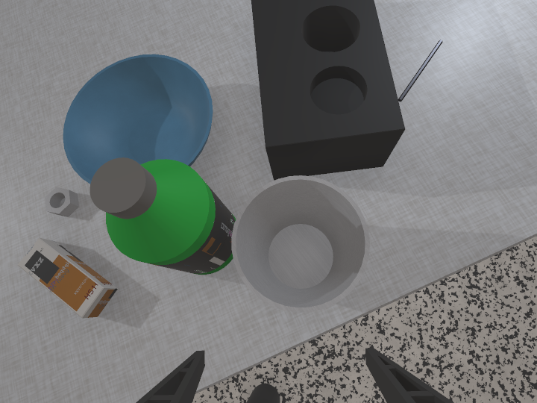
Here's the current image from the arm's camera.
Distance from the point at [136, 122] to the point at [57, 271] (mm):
167
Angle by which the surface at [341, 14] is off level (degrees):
90
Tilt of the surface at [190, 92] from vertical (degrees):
38
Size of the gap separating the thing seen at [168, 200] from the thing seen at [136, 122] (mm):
13
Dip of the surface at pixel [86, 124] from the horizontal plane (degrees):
60
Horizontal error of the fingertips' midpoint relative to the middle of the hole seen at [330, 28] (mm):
248
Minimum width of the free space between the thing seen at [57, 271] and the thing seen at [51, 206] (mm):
26
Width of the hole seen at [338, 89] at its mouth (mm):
45
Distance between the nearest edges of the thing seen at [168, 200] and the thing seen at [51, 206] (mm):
104
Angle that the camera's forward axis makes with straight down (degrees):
18
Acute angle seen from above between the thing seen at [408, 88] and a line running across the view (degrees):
54
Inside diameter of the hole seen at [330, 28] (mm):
49
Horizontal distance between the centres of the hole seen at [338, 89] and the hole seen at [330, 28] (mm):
61
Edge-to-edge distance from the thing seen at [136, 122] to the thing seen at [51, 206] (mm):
35
